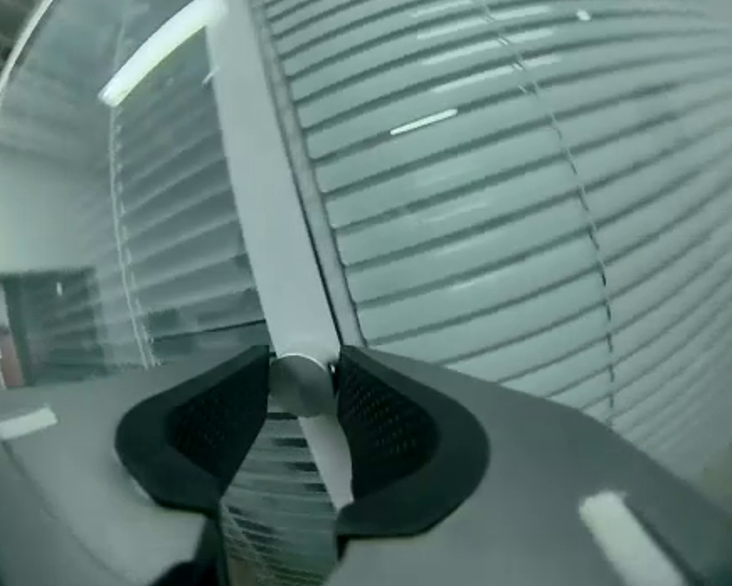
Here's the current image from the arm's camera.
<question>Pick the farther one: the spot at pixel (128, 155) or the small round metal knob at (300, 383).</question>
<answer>spot at pixel (128, 155)</answer>
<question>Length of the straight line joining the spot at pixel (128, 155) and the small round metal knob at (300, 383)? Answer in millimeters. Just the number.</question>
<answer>248</answer>
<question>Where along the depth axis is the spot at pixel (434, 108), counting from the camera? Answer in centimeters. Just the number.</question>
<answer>11.3</answer>
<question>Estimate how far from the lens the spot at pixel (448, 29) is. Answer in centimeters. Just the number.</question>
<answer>10.1</answer>
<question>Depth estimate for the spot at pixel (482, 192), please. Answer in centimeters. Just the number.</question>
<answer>12.0</answer>
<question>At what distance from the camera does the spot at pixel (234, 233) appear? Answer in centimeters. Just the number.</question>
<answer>14.8</answer>
